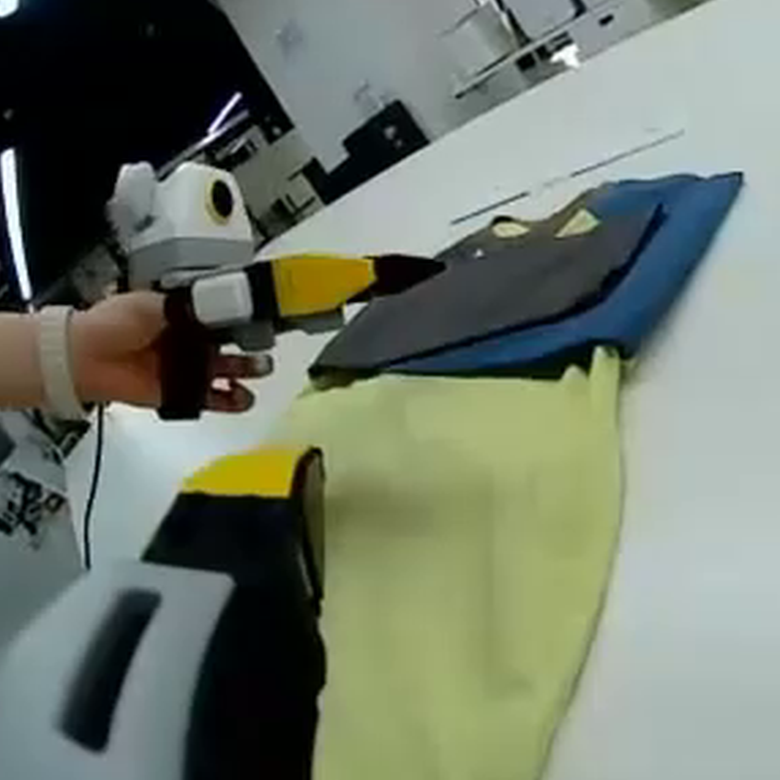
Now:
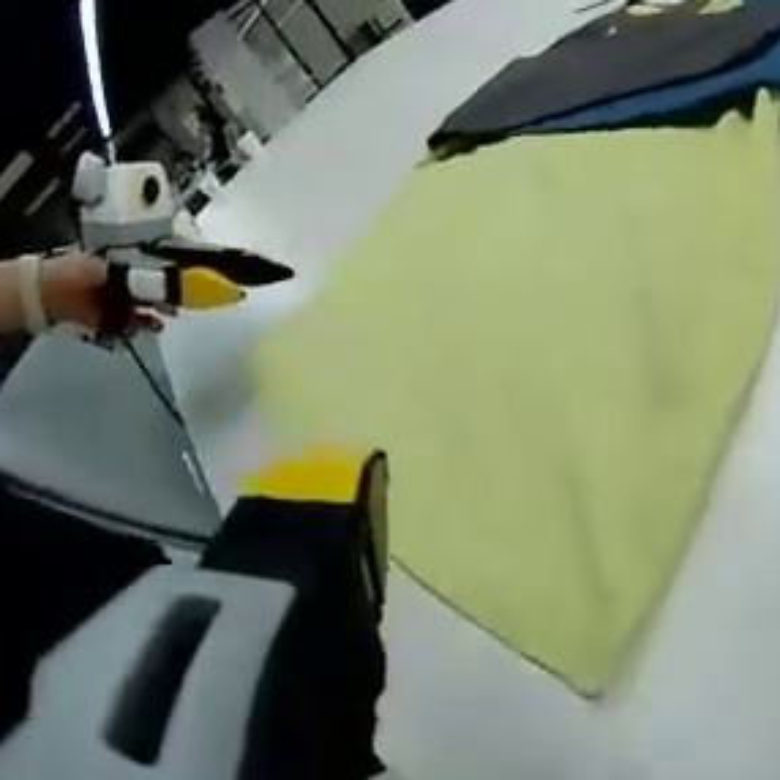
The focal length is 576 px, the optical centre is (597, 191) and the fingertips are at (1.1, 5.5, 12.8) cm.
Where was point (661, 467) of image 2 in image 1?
[503, 748]
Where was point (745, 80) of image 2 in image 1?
[584, 335]
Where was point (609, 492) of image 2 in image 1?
[458, 768]
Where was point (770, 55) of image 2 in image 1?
[613, 298]
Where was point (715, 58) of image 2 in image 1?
[564, 300]
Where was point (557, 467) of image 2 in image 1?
[415, 726]
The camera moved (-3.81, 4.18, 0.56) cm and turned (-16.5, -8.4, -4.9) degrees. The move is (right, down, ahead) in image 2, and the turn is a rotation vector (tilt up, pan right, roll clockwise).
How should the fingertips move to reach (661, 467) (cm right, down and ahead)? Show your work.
Same point in image 1: (503, 748)
Lens distortion: too large to triangulate
Depth ≈ 14.2 cm
Right of the camera ≈ 1.7 cm
Down from the camera ≈ 7.4 cm
Offset = (right, down, depth) - fingertips = (1.7, 7.4, 14.2) - (1.1, 5.5, 12.8) = (0.6, 1.9, 1.4) cm
If I closed now, would that point be between the fingertips? no
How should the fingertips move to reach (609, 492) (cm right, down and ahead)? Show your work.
Same point in image 1: (458, 768)
Lens distortion: too large to triangulate
Depth ≈ 14.5 cm
Right of the camera ≈ 0.3 cm
Down from the camera ≈ 8.4 cm
Offset = (right, down, depth) - fingertips = (0.3, 8.4, 14.5) - (1.1, 5.5, 12.8) = (-0.8, 2.9, 1.7) cm
If I closed now, would that point be between the fingertips? no
